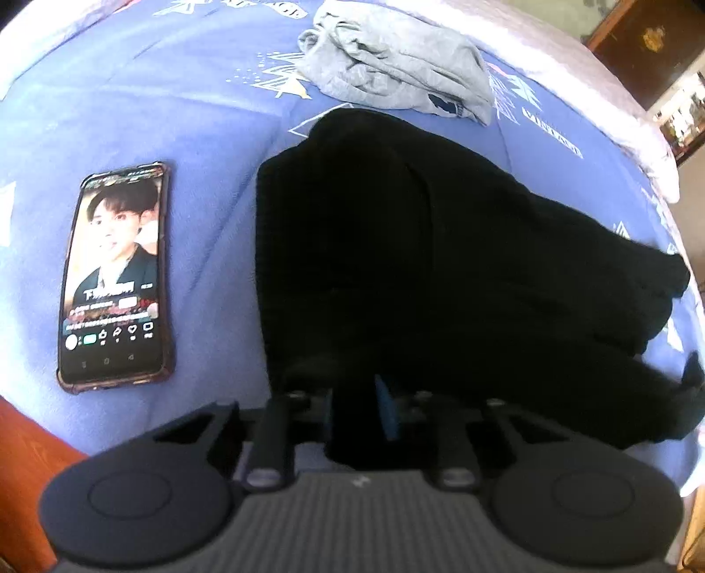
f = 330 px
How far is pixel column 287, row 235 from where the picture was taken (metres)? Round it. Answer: 0.18 m
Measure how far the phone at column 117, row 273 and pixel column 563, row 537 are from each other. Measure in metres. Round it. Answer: 0.23 m
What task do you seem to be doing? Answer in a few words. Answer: Handling or folding clothes
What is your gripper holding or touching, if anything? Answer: It seems to be touching the near edge of a black garment, though it's not clear whether it is gripping it.
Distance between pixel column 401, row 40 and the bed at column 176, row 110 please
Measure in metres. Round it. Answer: 0.27 m
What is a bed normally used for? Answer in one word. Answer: Sleeping
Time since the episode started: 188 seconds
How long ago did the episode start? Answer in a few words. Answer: 188 seconds ago
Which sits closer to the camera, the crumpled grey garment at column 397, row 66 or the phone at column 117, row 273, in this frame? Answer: the phone
